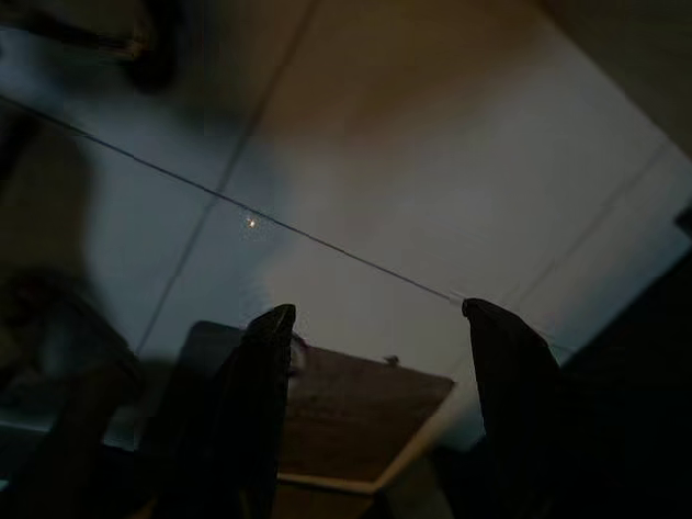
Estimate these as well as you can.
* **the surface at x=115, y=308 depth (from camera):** 67.9 centimeters
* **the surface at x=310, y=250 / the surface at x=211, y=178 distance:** 18.4 centimeters
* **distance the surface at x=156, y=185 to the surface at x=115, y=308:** 22.3 centimeters
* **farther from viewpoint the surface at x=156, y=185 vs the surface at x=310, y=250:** the surface at x=310, y=250
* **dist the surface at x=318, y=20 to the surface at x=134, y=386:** 63.1 centimeters
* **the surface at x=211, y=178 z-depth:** 59.3 centimeters
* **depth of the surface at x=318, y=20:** 51.3 centimeters
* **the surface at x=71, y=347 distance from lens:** 64.4 centimeters
